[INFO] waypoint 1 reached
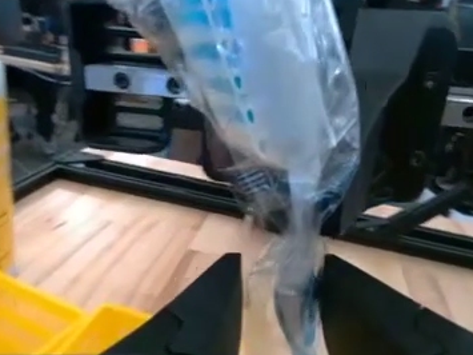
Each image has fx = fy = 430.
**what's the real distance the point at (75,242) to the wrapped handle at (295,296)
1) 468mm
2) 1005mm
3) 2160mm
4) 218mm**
1) 468mm

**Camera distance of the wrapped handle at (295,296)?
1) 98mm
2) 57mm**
1) 98mm

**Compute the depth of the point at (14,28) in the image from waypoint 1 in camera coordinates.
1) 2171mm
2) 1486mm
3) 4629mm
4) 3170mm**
1) 2171mm

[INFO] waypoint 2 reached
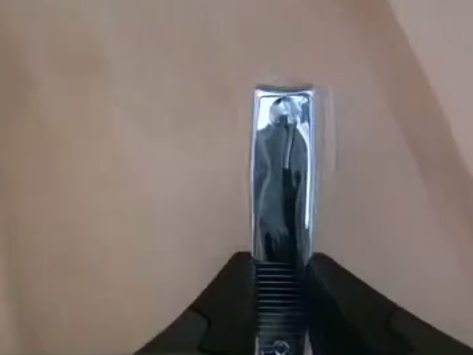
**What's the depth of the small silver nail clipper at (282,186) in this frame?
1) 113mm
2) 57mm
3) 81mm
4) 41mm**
1) 113mm

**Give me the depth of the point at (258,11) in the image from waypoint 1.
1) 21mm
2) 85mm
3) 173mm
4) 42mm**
2) 85mm

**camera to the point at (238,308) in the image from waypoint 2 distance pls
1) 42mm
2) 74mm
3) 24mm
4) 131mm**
2) 74mm

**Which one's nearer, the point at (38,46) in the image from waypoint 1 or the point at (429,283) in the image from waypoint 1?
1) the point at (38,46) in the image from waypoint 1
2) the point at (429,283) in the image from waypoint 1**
2) the point at (429,283) in the image from waypoint 1

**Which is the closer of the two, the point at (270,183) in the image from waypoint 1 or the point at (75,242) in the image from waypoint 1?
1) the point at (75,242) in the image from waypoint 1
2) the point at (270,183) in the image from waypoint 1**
2) the point at (270,183) in the image from waypoint 1

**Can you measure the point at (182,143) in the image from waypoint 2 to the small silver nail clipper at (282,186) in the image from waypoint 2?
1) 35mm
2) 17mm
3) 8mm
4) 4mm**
1) 35mm

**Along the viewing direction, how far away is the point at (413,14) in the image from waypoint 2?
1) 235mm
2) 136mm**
2) 136mm

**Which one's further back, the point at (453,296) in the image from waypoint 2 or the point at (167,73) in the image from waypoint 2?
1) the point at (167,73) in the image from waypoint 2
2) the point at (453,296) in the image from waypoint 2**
1) the point at (167,73) in the image from waypoint 2

